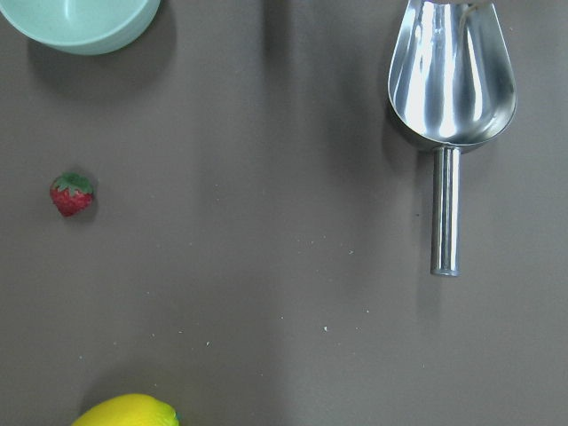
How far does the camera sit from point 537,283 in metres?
0.331

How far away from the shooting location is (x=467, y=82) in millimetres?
329

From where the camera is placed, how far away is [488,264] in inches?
13.14

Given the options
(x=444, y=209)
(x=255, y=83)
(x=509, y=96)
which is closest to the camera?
(x=444, y=209)

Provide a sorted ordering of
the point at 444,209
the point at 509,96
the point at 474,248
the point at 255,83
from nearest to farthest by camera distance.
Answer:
the point at 444,209 → the point at 509,96 → the point at 474,248 → the point at 255,83

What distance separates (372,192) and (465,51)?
0.137 metres

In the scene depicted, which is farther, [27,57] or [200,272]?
[27,57]

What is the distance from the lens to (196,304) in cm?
34.0

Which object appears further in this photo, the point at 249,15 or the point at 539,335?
the point at 249,15

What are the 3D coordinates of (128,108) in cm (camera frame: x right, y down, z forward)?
(-13.7, -9.0, 35.9)

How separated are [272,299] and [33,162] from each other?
0.239 metres

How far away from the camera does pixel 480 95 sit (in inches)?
12.72

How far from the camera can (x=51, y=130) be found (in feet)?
1.179

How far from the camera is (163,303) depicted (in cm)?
34.1

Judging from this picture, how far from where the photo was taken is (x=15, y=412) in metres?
0.336

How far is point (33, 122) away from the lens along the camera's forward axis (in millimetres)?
361

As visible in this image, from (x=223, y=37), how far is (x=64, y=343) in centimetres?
29.4

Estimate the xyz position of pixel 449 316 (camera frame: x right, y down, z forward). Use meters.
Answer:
(0.133, 0.085, 0.331)

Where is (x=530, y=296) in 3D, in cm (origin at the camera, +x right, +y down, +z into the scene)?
(19.7, 6.9, 33.0)

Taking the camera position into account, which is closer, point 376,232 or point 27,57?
point 376,232

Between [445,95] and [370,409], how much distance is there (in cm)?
25.9

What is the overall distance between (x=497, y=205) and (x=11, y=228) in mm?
411

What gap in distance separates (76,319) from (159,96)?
7.97 inches
